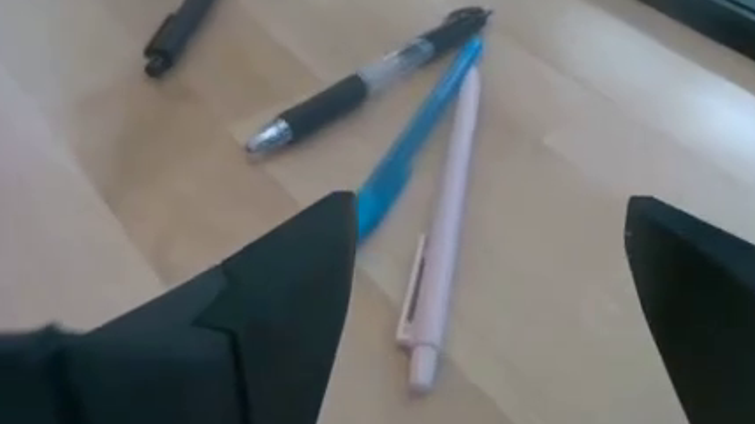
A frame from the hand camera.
[INFO] Up or down in image to aim the gripper at the pale pink pen near (423,324): Down.
[INFO] required lateral move for the grey-and-black pen near (340,99): Left.
[INFO] gap fingertips the blue pen near (379,192): 9.6 centimetres.
[INFO] TCP to the pale pink pen near (423,324) along tool axis: 4.1 centimetres.
